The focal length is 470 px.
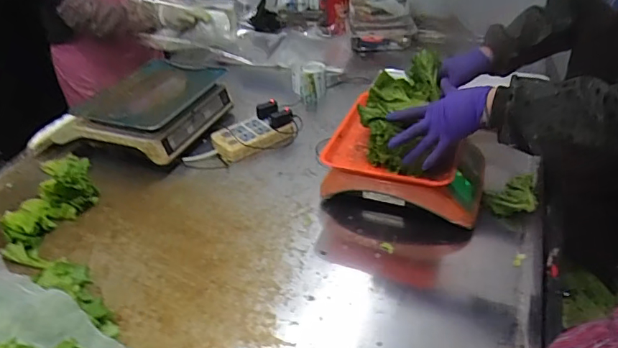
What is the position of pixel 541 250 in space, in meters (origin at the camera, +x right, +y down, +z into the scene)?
(0.388, 0.128, 0.777)

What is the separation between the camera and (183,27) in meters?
1.279

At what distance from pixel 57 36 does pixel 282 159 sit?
2.616ft

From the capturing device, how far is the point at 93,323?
64.9 cm

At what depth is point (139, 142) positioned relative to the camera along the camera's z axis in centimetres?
98.4

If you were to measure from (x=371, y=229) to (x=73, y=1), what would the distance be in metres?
0.978

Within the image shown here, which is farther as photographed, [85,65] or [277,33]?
[277,33]

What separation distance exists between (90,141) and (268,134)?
1.309 feet

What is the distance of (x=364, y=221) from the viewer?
36.20 inches

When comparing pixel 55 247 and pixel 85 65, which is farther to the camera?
pixel 85 65

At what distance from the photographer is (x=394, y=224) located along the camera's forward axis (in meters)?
0.911

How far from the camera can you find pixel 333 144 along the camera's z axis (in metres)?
0.856

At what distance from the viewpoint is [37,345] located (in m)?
0.591

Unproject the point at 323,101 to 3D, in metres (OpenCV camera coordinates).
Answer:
(0.038, -0.197, 1.275)

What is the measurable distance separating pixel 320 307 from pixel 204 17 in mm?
878

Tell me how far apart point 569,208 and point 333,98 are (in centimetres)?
67.2

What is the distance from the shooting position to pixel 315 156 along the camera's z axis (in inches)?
40.85

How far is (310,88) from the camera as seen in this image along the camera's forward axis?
4.070 feet

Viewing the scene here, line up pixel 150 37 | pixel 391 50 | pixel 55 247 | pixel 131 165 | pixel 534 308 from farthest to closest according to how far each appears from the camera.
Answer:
pixel 391 50 > pixel 150 37 > pixel 131 165 > pixel 55 247 > pixel 534 308

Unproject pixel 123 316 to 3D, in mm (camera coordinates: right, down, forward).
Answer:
(-288, 221, 726)

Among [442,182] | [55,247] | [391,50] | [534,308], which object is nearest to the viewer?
[534,308]

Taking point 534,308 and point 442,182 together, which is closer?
point 534,308

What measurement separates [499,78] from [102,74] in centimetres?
112.7
